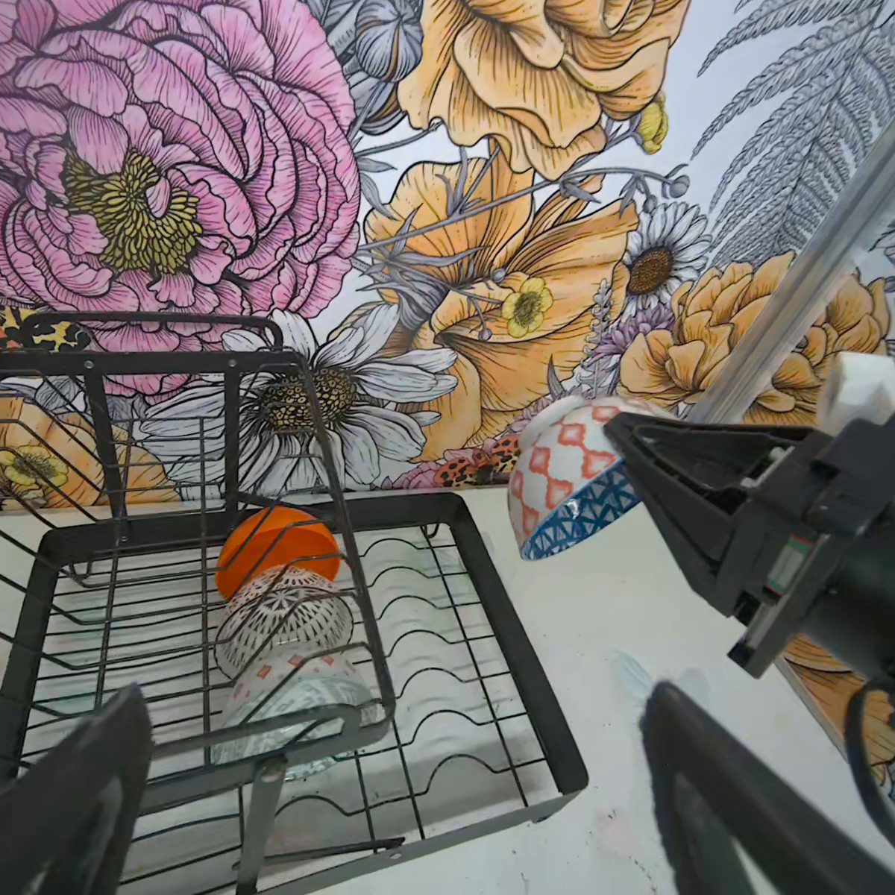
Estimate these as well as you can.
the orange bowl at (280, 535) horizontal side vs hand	Left
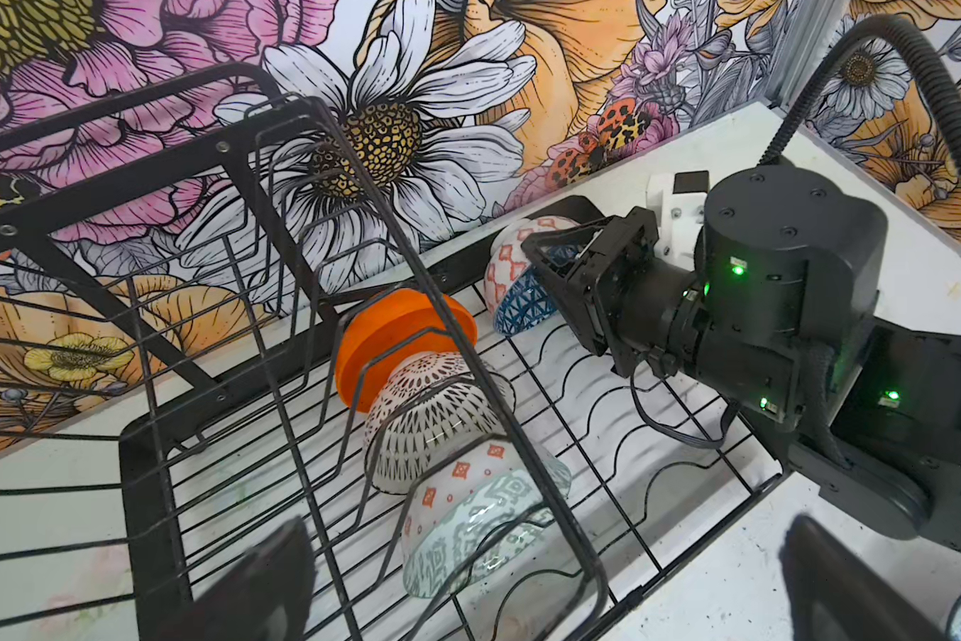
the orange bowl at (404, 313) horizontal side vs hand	Left
